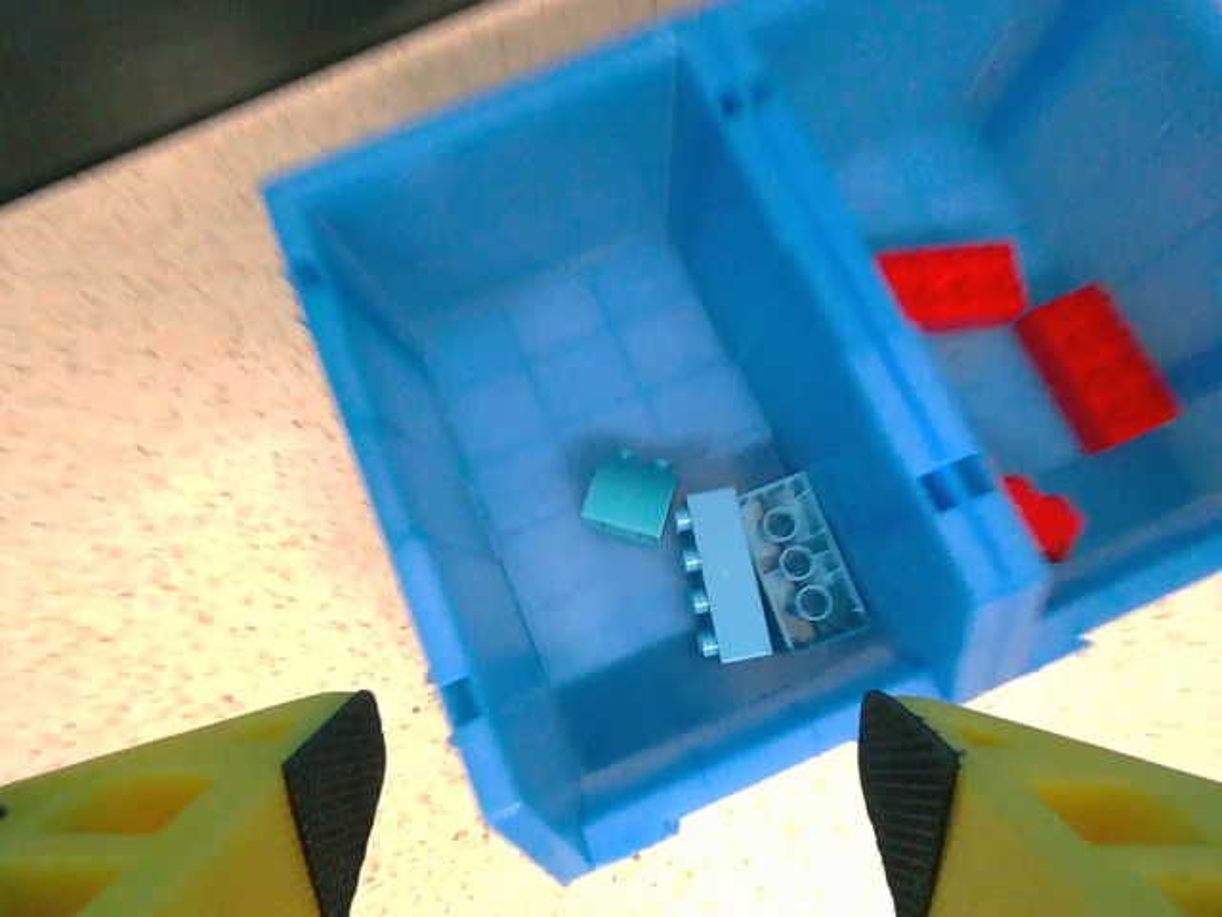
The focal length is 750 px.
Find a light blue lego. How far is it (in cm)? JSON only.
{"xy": [711, 520], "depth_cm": 28.0}
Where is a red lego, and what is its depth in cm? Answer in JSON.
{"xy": [1110, 386], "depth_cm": 29.7}
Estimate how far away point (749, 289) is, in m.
0.268
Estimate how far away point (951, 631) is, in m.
0.217
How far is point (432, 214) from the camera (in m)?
0.263
